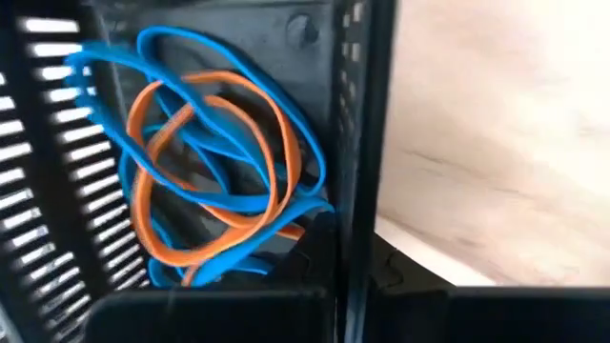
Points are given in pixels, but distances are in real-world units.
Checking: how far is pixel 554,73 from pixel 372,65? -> I get 2.4 inches.
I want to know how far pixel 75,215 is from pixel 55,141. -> 1.4 inches
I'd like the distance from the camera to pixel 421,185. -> Roughly 4.3 inches.
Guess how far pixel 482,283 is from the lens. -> Depth: 4.6 inches.
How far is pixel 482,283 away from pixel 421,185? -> It comes to 1.8 inches.
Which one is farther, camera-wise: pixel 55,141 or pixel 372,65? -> Pixel 55,141, it's more distant.
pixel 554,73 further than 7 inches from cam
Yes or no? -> No
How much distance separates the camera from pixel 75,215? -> About 5.6 inches from the camera.
